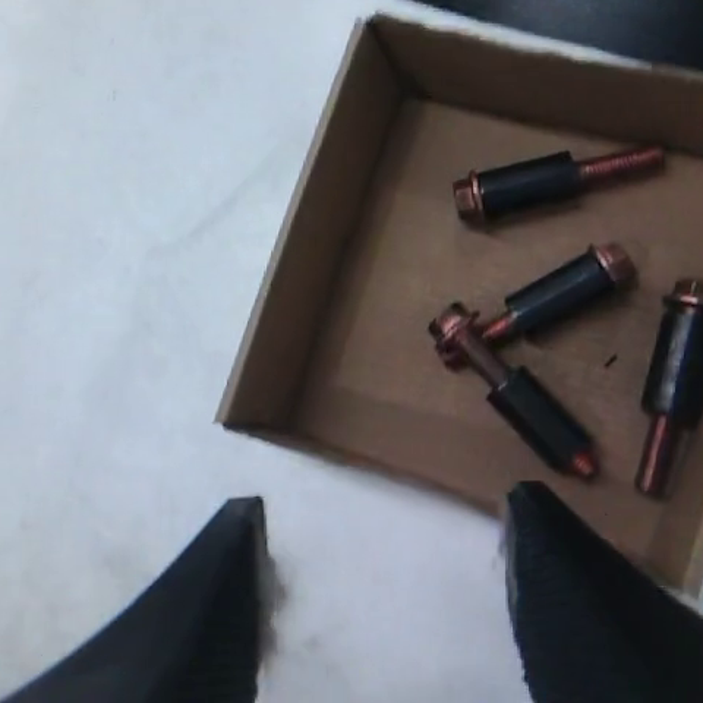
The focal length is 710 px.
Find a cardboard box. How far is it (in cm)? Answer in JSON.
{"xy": [339, 377], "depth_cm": 26.7}
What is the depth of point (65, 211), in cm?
30.3
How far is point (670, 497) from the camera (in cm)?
23.8
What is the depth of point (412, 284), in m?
0.266
